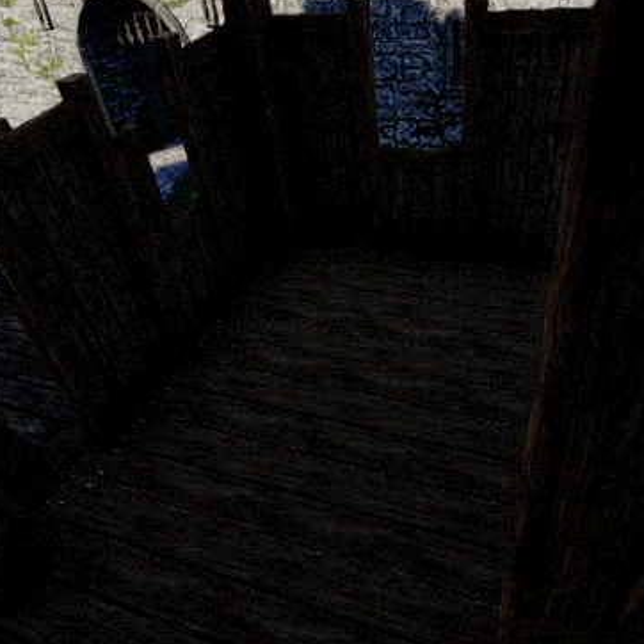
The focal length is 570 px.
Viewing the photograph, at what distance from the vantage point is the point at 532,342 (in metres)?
4.40

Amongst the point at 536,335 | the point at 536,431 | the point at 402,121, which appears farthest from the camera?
the point at 402,121

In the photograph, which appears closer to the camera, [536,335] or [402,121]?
[536,335]

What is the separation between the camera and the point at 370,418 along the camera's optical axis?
4026 mm

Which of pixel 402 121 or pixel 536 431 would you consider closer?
pixel 536 431

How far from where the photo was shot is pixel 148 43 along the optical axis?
962 inches

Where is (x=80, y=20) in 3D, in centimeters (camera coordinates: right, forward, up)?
(-878, 2187, 1108)

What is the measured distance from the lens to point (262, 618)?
3050mm

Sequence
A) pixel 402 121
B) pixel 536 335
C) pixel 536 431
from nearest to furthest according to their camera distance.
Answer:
pixel 536 431, pixel 536 335, pixel 402 121

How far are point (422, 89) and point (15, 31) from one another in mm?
16733

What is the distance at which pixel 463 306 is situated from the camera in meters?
4.86

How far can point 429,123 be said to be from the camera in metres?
19.0

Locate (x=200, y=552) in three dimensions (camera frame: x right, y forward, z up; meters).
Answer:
(-0.71, 3.41, -1.37)

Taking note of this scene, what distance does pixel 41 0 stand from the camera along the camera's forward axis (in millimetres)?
22163

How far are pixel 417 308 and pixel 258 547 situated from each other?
8.01 feet

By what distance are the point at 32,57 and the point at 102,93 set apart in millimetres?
3228

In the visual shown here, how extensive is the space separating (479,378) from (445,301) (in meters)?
0.99

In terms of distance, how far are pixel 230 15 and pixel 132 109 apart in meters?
23.4

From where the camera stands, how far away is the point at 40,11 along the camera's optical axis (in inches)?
885

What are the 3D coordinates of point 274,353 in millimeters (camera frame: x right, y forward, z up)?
(-371, 4724, -263)

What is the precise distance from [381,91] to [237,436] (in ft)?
56.8

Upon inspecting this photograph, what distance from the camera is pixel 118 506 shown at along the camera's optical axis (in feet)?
12.3
